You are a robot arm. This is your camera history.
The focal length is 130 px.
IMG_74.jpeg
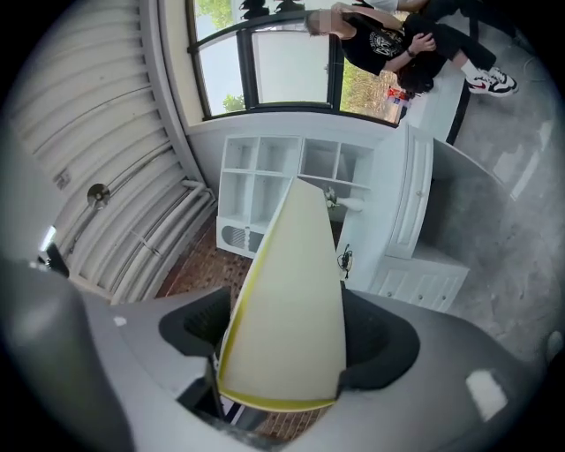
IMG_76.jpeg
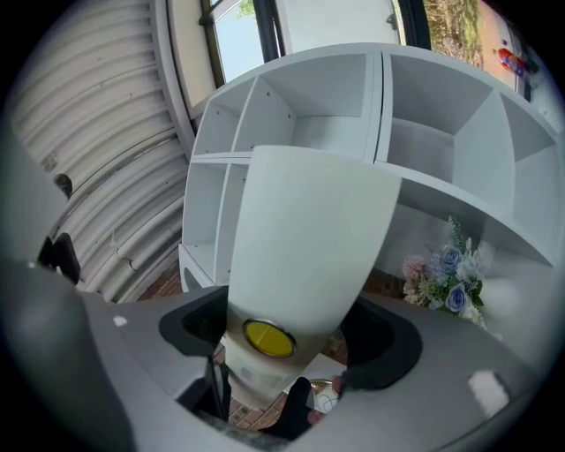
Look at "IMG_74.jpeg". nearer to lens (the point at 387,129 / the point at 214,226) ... point at 387,129
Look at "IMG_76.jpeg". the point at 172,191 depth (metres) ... 1.13
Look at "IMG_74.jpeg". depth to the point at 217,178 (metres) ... 1.60
